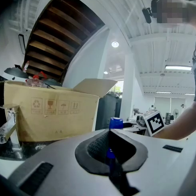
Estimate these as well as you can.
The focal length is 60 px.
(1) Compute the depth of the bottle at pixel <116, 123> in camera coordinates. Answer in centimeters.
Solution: 20.8cm.
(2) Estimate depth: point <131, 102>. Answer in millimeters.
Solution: 1209mm.
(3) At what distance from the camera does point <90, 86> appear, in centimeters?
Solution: 64.1cm.
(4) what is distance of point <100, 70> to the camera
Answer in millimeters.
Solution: 784mm.
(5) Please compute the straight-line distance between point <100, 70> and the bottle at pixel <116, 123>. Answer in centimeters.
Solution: 74.3cm.
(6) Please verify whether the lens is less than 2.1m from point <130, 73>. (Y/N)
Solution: Y.
